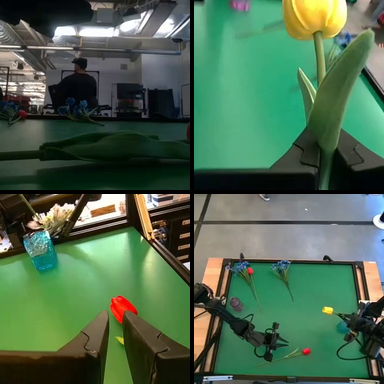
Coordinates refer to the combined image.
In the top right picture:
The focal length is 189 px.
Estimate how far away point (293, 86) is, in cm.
48.8
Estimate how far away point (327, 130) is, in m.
0.08
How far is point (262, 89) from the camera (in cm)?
44.4
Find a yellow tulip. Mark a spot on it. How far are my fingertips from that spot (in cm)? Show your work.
Where the fingertips would meet: at (322, 129), depth ~ 10.9 cm
Yellow tulip: at (313, 14), depth ~ 11.8 cm
Forward = object depth - fingertip depth = 11.8 - 10.9 = 0.9 cm
Right of the fingertips ~ -0.4 cm
Down from the fingertips ~ -7.0 cm
Total distance = sqrt(forward**2 + right**2 + down**2) = sqrt(0.9**2 + (-0.4)**2 + (-7.0)**2) = 7.1 cm
